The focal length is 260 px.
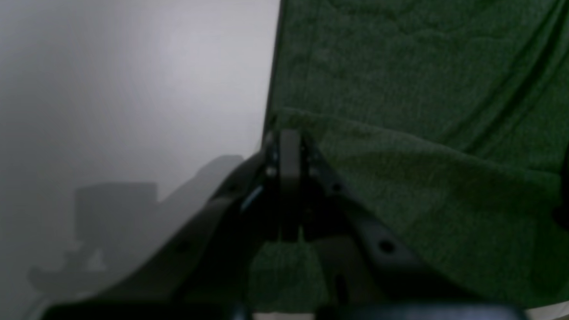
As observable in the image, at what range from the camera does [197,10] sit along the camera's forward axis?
0.513ft

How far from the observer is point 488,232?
0.648 ft

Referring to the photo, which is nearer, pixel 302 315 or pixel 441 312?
pixel 441 312

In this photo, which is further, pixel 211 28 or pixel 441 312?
pixel 211 28

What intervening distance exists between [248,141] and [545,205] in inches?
9.25

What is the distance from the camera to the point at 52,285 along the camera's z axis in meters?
0.164

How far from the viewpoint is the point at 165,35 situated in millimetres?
155

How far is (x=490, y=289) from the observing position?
20.4 cm

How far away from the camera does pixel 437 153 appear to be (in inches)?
7.03

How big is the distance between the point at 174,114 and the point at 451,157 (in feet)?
0.613

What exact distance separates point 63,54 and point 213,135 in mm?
95

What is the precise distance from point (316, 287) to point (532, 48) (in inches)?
9.25

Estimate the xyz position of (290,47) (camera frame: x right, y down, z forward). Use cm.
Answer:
(0.4, -7.1, 16.5)

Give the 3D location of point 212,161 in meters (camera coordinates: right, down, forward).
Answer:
(-0.046, 0.001, 0.167)

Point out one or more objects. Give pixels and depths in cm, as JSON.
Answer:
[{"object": "t-shirt", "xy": [431, 81], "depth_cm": 18.1}]

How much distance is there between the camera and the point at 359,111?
17.6cm

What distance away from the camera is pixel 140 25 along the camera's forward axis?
0.503ft
